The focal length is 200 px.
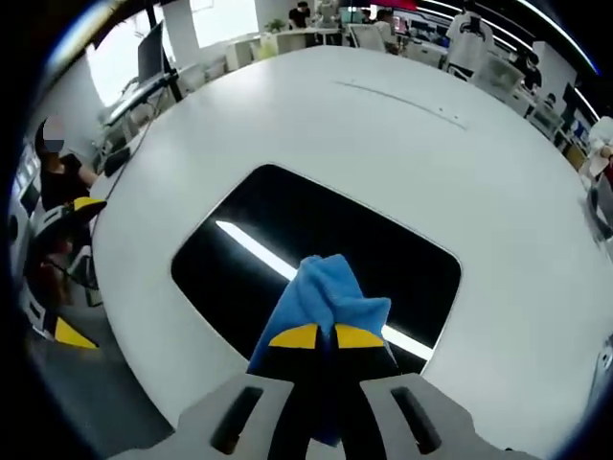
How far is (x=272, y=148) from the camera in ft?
0.779

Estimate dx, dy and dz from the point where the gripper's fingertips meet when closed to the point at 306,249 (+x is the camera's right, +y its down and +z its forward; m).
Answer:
(-0.020, -0.043, 0.034)

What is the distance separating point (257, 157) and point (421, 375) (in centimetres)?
27.9

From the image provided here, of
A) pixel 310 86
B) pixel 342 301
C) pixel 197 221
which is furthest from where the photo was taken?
pixel 310 86

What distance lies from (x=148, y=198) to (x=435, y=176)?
15.22 inches

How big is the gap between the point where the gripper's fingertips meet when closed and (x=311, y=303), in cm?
2.2

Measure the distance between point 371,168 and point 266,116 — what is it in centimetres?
20.0

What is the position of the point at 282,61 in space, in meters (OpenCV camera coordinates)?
(-0.121, -0.610, 0.513)

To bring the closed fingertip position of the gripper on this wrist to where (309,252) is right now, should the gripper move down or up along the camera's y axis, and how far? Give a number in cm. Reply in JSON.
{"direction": "up", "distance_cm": 4.1}

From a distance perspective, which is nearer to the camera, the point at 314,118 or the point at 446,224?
the point at 446,224

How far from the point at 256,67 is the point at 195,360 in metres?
0.798

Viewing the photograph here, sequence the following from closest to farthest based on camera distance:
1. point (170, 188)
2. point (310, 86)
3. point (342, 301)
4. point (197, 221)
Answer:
point (342, 301)
point (197, 221)
point (170, 188)
point (310, 86)

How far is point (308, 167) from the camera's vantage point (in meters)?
0.215

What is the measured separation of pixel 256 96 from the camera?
0.340m

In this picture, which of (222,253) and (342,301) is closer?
(342,301)

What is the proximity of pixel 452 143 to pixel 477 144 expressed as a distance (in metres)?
0.072

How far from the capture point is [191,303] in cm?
14.3

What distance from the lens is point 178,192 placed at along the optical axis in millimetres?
215

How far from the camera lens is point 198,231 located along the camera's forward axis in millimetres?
177

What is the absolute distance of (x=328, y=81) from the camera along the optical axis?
35.6 cm

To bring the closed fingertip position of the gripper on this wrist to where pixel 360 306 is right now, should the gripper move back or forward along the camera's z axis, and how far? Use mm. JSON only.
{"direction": "back", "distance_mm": 18}

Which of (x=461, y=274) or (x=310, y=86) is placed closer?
(x=461, y=274)

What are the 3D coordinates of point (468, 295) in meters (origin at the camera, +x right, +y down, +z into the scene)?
(0.136, 0.055, 0.137)

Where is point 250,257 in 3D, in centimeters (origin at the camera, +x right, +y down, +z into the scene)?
(-5.5, 1.9, 16.1)

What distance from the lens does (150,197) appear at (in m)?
0.218

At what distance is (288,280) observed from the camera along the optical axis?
15.0 cm

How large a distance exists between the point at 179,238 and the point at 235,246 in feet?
0.254
